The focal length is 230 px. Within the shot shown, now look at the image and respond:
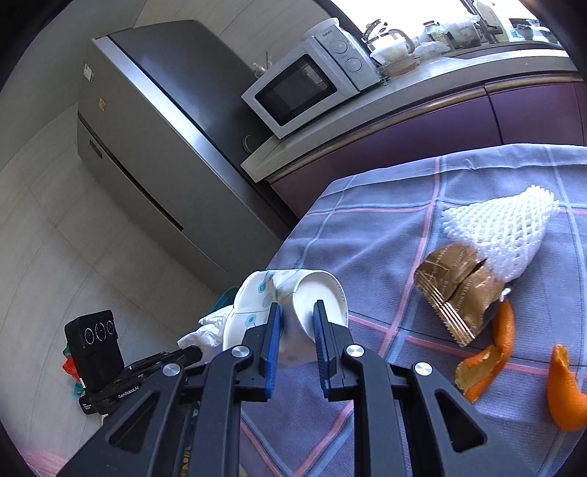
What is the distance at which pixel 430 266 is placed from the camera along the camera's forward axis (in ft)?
0.524

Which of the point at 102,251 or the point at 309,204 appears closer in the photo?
the point at 309,204

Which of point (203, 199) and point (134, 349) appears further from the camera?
point (134, 349)

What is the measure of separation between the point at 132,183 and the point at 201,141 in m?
0.547

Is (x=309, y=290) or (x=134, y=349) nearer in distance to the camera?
(x=309, y=290)

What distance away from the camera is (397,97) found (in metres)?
0.380

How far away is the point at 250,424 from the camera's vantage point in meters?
0.181

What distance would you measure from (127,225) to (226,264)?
0.791 meters

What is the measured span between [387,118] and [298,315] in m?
0.524

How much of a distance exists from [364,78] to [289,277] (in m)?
0.712

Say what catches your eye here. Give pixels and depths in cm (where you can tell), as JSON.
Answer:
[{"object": "white foam fruit net", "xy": [503, 226]}, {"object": "grey fridge", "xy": [146, 146], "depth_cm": 64.6}, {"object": "gold wrapper", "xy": [458, 286], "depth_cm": 12.6}]

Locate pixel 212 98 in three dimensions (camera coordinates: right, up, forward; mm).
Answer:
(-316, 600, 672)

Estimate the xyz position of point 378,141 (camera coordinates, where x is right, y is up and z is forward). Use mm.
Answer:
(209, 283, 486)

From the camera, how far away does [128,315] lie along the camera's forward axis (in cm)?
109.6

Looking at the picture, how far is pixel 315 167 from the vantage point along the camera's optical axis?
62.2 cm

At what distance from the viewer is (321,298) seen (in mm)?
134

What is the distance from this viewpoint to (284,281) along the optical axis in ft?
0.460

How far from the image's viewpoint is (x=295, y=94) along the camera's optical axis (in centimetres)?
64.1
